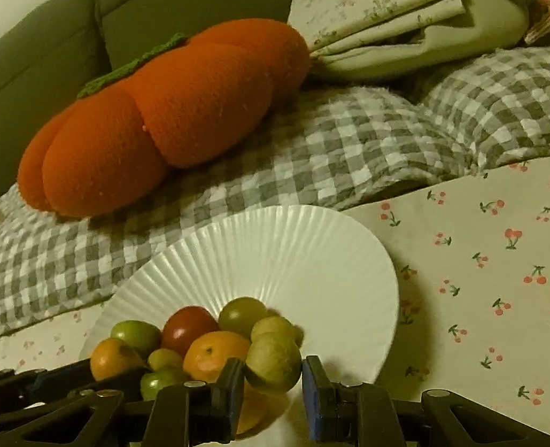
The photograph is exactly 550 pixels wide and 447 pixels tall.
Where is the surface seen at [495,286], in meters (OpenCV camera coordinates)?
(0.131, 0.034, 0.210)

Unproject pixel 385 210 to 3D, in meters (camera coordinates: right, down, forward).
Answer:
(0.079, -0.010, 0.280)

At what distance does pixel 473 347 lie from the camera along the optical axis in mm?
186

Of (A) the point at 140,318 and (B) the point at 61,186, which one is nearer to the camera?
(A) the point at 140,318

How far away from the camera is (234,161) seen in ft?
1.21

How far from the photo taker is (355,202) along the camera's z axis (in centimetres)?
29.4

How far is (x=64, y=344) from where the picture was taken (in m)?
0.33

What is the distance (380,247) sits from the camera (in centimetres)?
21.8

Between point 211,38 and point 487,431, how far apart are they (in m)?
0.40

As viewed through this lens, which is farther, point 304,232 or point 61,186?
point 61,186

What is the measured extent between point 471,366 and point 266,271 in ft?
0.50

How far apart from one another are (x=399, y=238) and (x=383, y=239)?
0.036 feet

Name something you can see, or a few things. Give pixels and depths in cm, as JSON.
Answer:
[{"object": "red tomato", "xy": [190, 329], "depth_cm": 23.6}, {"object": "white fluted plate", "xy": [302, 244], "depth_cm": 26.9}, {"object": "yellow-green fruit", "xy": [273, 361], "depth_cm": 13.1}, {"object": "cherry-print cloth", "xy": [542, 302], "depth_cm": 18.5}, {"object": "big knitted orange pumpkin cushion", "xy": [163, 115], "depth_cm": 32.1}, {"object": "orange fruit", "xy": [112, 359], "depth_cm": 20.7}]

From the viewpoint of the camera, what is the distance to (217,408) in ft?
0.30

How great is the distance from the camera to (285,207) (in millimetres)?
289

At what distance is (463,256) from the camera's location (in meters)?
0.24

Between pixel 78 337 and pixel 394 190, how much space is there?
0.30 metres

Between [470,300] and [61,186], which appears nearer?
[470,300]
